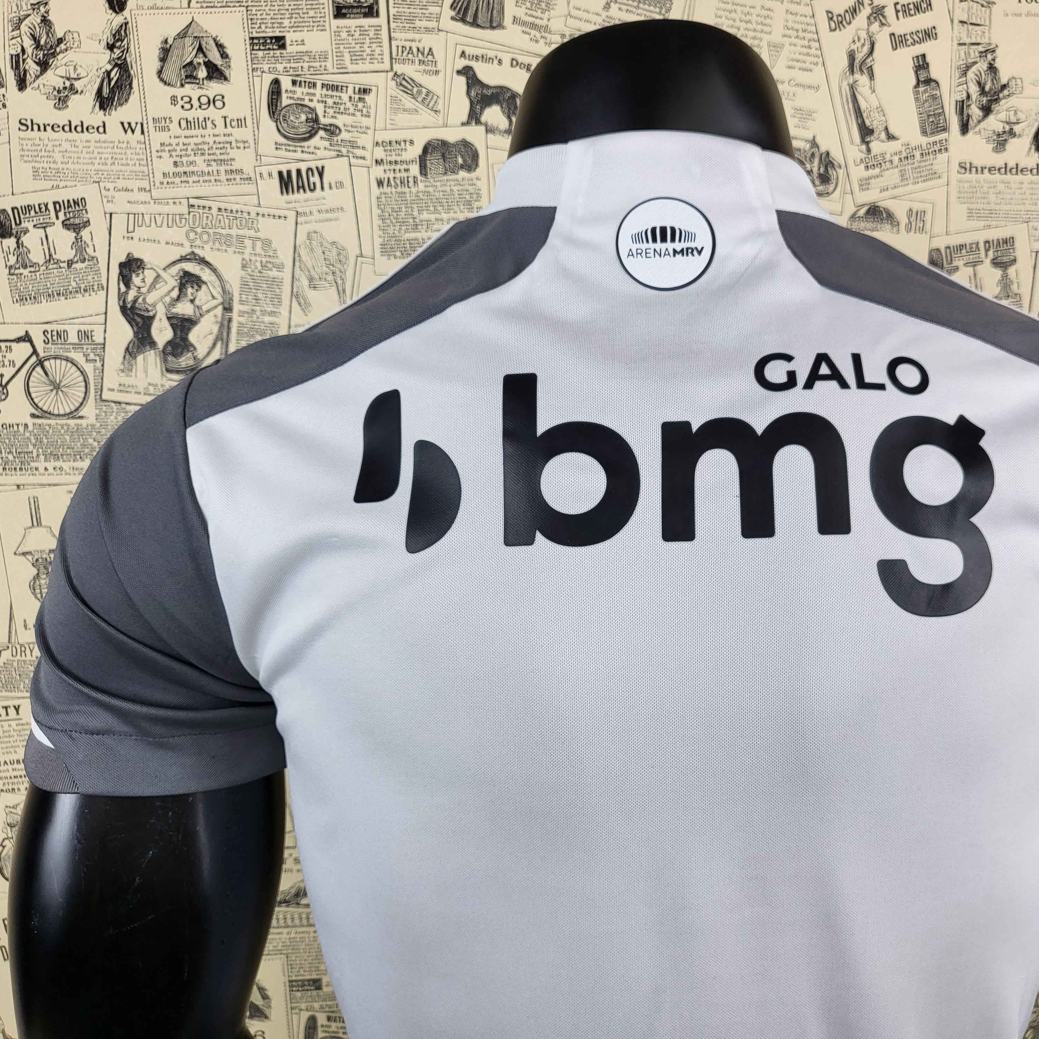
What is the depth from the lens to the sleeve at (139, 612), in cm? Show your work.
Opposite edges: (144, 406), (245, 783)
Physical size across the view ≈ 19.0 cm
Size in pixels = √((245 − 144)² + (783 − 406)²) = 390 px
Focal length ≈ 1040 px
Distance = focal length × physical size ÷ size in pixels = 1040 × 19.0 ÷ 390 = 50.7 cm
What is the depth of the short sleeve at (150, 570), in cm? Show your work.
Opposite edges: (132, 415), (232, 786)
Physical size across the view ≈ 18.7 cm
Size in pixels = √((232 − 132)² + (786 − 415)²) = 384 px
Distance = focal length × physical size ÷ size in pixels = 1040 × 18.7 ÷ 384 = 50.6 cm
